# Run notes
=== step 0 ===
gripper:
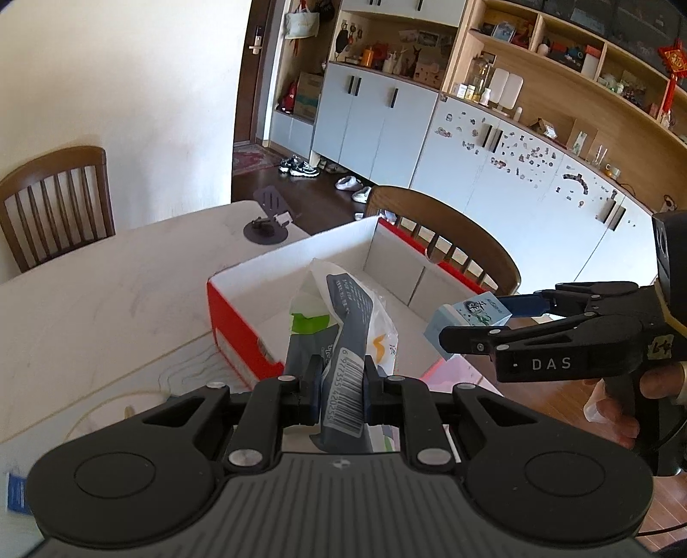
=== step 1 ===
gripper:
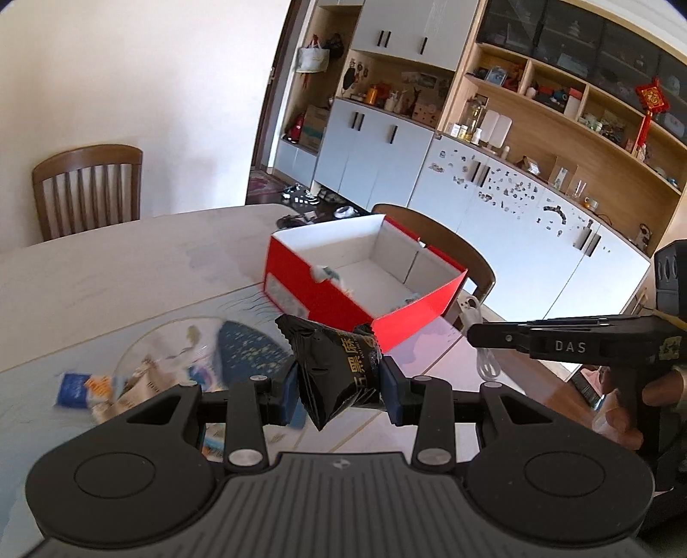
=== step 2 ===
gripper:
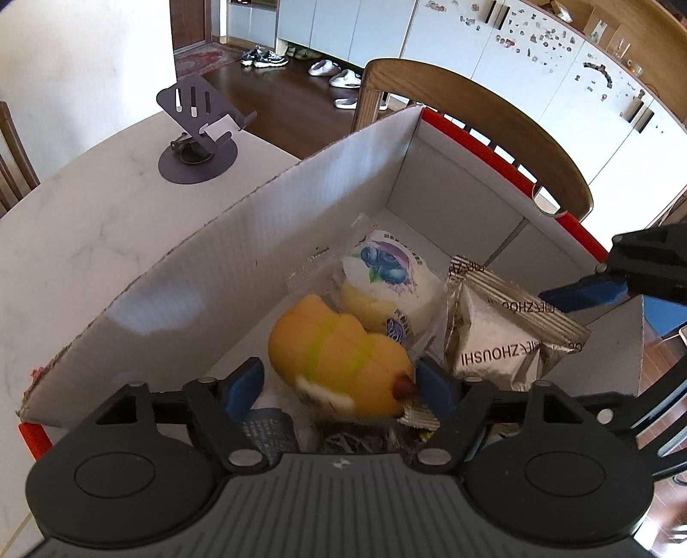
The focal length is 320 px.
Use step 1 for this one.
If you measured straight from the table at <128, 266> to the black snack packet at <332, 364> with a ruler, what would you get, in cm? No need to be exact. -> 50 cm
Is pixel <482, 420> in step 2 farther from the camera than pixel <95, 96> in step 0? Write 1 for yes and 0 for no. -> 0
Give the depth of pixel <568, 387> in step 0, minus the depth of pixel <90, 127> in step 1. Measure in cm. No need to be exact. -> 66 cm
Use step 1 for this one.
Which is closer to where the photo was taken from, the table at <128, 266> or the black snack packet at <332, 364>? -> the black snack packet
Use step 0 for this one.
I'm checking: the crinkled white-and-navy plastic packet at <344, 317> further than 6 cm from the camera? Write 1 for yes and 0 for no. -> 1
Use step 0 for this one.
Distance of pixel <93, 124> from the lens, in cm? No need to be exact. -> 74 cm
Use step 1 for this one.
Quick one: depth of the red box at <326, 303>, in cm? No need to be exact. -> 42 cm
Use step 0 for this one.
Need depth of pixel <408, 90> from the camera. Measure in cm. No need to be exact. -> 179 cm
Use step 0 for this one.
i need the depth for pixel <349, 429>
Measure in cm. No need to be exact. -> 11 cm
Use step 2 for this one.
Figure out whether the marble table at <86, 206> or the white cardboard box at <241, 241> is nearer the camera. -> the white cardboard box
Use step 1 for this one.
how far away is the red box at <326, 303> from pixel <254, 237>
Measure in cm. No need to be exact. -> 32 cm
